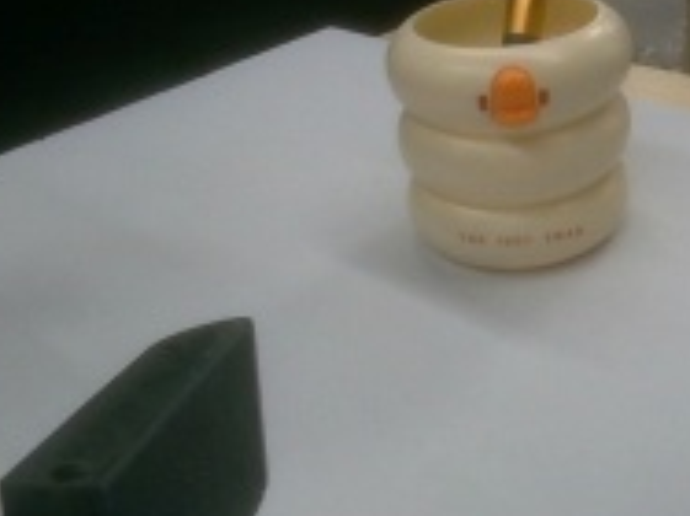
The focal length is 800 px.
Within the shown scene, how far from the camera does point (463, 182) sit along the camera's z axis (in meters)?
0.327

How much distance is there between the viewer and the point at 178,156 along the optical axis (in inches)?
20.29

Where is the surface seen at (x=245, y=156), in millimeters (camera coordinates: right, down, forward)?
(-56, -60, 500)

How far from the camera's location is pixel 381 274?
1.206 ft

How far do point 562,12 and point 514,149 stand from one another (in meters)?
0.087

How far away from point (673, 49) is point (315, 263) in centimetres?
216.0

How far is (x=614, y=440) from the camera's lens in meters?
0.257

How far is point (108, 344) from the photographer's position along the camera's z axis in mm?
360

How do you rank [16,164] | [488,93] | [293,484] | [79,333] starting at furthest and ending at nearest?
1. [16,164]
2. [79,333]
3. [488,93]
4. [293,484]

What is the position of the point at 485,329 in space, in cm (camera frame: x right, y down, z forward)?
(5.7, 2.9, 32.0)

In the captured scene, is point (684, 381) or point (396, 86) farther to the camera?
point (396, 86)

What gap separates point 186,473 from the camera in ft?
0.260

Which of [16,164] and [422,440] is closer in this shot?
[422,440]

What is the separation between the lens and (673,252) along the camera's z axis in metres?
0.339

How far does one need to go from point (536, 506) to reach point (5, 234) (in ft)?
1.106

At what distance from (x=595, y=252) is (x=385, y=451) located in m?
0.142

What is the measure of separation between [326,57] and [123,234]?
0.251 m

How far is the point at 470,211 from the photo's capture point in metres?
0.335

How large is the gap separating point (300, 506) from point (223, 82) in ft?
1.348

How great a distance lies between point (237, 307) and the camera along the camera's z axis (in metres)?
0.366

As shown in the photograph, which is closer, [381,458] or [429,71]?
[381,458]

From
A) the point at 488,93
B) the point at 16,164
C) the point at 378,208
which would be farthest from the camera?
the point at 16,164

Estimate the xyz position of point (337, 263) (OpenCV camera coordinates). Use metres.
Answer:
(-0.002, 0.003, 0.380)
